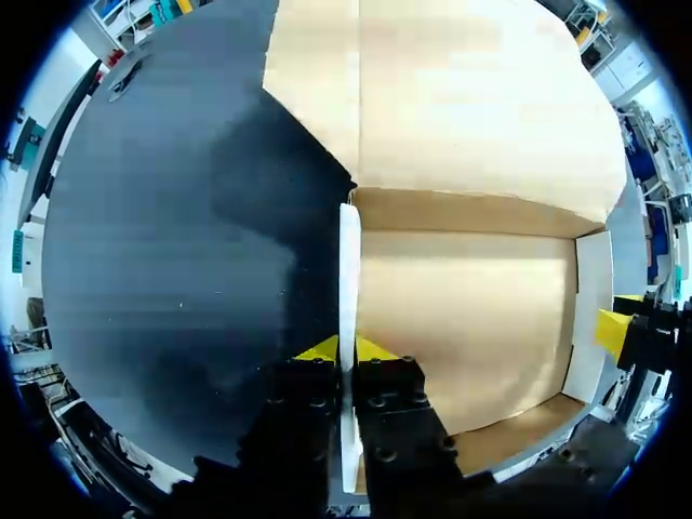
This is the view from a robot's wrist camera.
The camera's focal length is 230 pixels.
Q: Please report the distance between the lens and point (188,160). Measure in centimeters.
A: 11.7cm
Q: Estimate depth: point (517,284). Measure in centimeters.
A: 11.1cm
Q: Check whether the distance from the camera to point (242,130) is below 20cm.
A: Yes
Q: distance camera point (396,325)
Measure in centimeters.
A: 11.0cm
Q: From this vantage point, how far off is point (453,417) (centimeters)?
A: 10.7cm
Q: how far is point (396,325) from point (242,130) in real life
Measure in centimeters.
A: 14.8cm
